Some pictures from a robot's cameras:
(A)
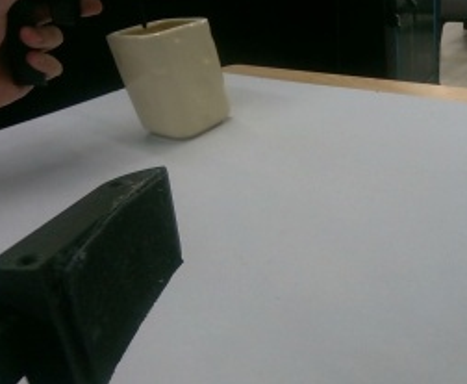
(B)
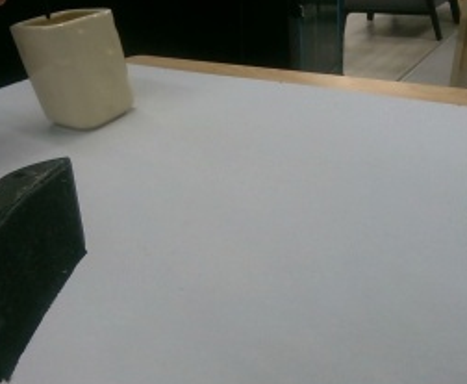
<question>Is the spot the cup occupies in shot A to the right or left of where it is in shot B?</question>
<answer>Right</answer>
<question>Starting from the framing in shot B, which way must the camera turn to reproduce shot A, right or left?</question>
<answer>Left</answer>
